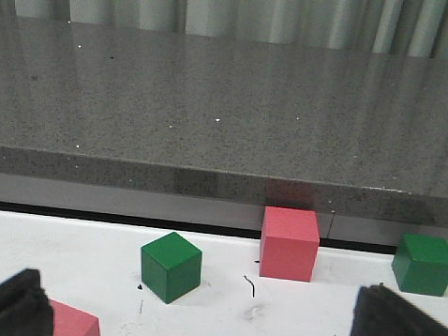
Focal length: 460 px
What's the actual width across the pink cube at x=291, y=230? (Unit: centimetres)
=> approximately 6.2 centimeters
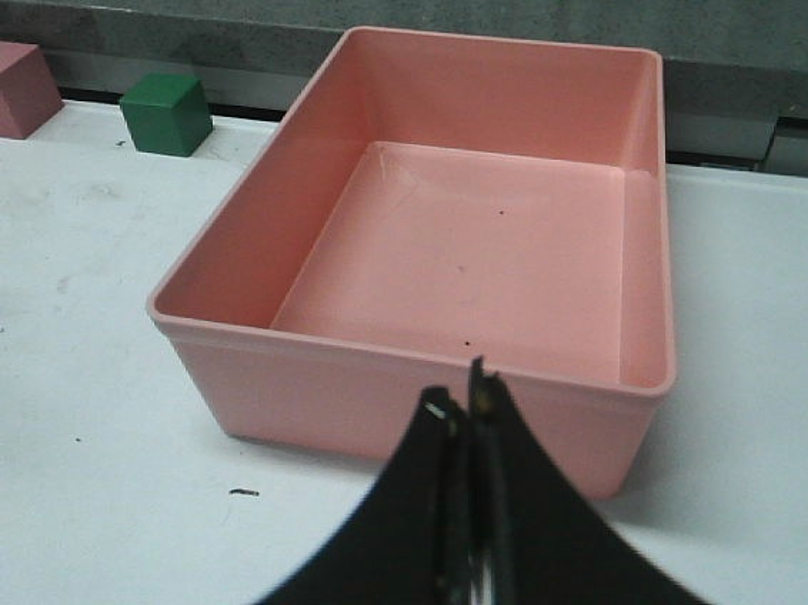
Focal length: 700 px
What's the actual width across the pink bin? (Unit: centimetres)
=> approximately 23.7 centimeters
